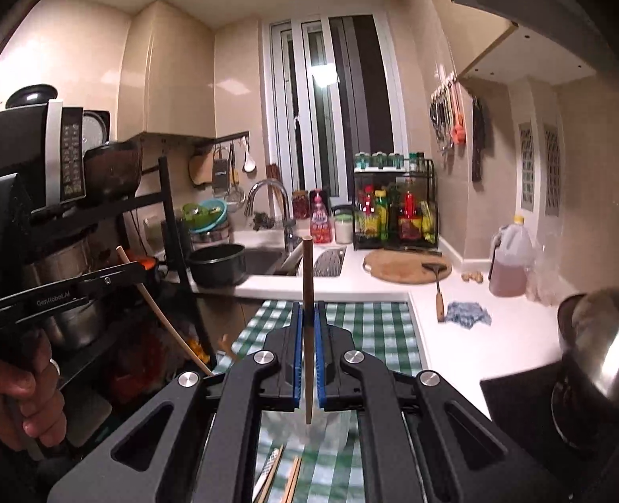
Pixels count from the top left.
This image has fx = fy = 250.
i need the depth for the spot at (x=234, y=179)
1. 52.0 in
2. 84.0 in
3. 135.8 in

1.

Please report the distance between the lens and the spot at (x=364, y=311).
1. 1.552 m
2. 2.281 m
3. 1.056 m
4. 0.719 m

4.

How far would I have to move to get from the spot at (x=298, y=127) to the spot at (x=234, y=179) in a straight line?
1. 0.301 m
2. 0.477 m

2.

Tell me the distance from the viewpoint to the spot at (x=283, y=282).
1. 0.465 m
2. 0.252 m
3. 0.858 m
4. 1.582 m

3.

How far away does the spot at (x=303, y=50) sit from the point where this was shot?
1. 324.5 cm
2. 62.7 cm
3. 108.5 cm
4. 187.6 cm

3.

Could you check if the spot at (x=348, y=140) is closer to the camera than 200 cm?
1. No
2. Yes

2.

